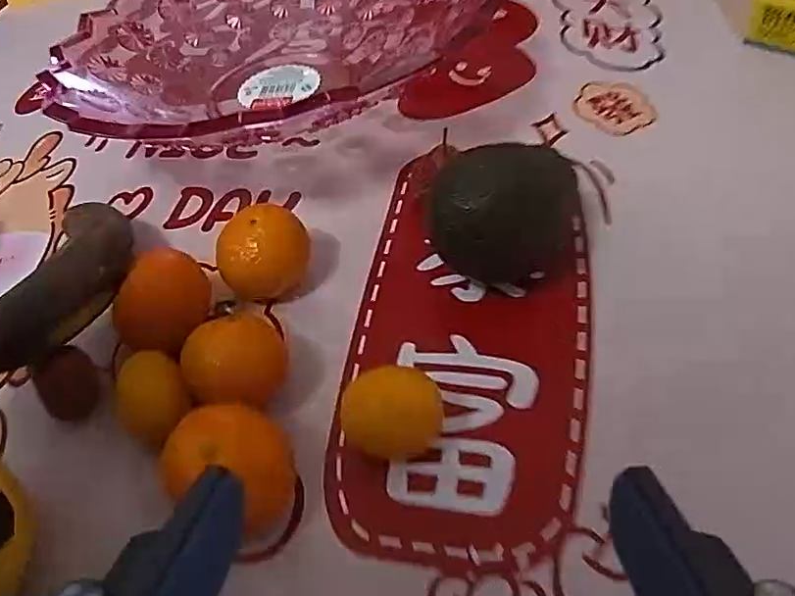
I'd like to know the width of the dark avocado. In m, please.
0.061
